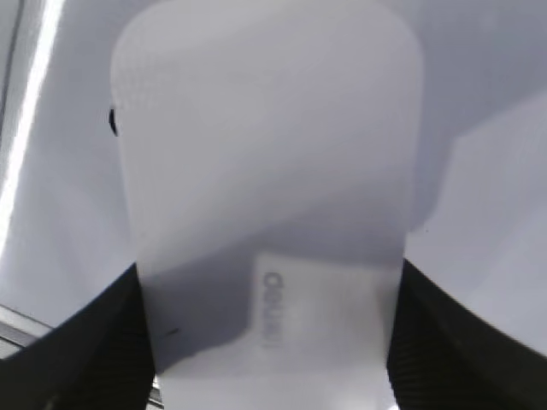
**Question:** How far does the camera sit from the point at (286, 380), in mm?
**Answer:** 107 millimeters.

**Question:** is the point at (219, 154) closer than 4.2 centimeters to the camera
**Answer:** No.

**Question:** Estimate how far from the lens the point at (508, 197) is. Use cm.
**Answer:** 17.6 centimeters.

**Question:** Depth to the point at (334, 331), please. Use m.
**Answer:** 0.102 meters.

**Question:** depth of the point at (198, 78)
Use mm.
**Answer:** 81 millimeters.

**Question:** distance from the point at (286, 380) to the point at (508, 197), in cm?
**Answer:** 12.5 centimeters.

